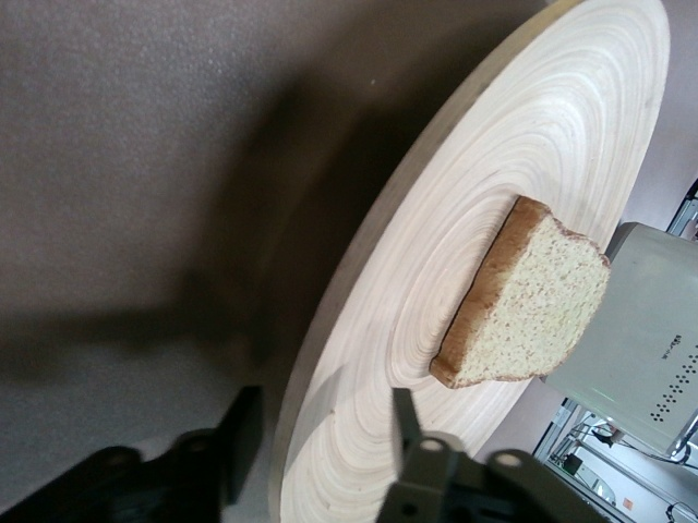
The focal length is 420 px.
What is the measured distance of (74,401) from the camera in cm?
11.2

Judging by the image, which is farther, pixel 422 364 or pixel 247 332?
pixel 422 364

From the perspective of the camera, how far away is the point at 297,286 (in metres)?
0.155

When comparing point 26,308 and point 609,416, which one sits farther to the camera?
point 609,416

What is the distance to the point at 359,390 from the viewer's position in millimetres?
186

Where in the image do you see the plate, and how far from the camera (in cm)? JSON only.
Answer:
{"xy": [436, 272], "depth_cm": 20.6}

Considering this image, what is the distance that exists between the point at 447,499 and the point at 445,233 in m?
0.120

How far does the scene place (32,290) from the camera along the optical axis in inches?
3.65

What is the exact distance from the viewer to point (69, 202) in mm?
90

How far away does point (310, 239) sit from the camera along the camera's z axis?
14.9 cm

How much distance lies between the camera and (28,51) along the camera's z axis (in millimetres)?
75

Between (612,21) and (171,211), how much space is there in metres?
0.163

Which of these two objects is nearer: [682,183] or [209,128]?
[209,128]

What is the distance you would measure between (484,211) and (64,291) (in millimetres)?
179

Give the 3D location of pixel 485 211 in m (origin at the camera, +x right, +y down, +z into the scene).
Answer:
(0.067, -0.027, 0.213)

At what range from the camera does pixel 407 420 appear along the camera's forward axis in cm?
13.4

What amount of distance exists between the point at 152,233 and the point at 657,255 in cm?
56.9

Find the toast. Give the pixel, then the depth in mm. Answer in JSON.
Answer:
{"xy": [534, 300], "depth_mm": 261}

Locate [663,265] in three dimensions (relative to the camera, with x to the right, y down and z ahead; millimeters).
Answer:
(365, -1, 492)
